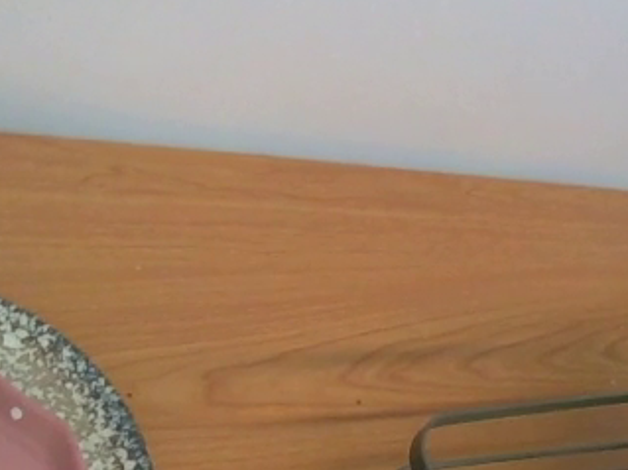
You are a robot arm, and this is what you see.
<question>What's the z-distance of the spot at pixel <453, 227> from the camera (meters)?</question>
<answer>0.63 m.</answer>
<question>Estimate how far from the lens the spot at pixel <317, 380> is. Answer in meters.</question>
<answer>0.46 m.</answer>
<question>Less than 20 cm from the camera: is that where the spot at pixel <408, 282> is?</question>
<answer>No.</answer>
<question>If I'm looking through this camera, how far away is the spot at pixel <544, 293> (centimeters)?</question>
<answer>62 cm.</answer>
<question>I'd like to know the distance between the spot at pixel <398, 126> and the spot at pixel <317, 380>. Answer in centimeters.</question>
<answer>25 cm.</answer>
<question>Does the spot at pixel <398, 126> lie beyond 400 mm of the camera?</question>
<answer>Yes.</answer>
